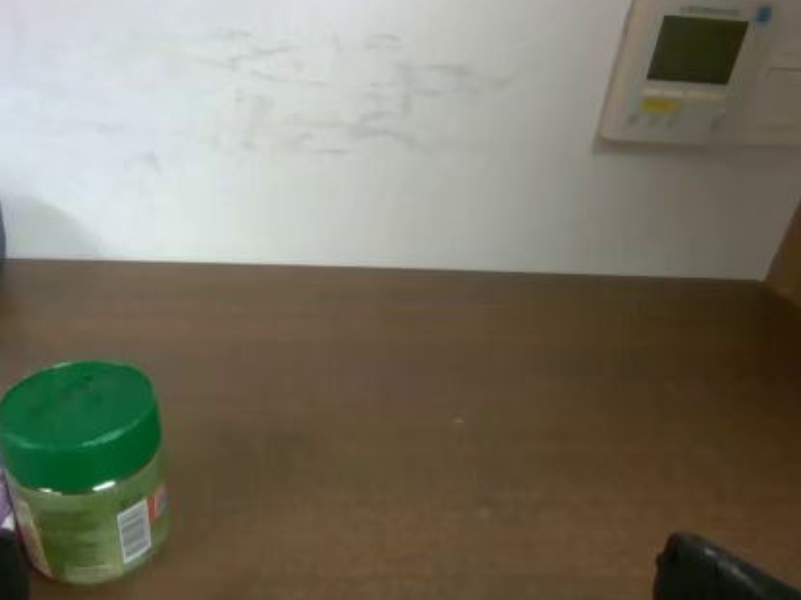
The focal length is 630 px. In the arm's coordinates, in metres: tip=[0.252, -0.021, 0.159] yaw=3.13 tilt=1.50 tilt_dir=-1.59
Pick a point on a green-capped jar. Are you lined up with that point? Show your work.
Green-capped jar: pixel (80, 411)
Spot straight below the gripper: below the picture
Gap right in the picture ~ -0.104 m
Gap up in the picture ~ 0.150 m
Picture right, in the arm's axes = (cos(yaw), sin(yaw)) = (cos(3.13), sin(3.13)) = (-1.000, 0.012)
Picture up, in the arm's axes = (-sin(yaw), cos(yaw)) = (-0.012, -1.000)
Move = gap right * picture right + gap up * picture up = -0.104 * (-1.000, 0.012) + 0.150 * (-0.012, -1.000) = (0.102, -0.151) m
New position = tip + move = (0.252, -0.021) + (0.102, -0.151) = (0.354, -0.172) m
Length of the move = sqrt(0.102**2 + (-0.151)**2) = 0.182 m
Lined up (within 0.02 m)? 0.182 >= 0.02, so no
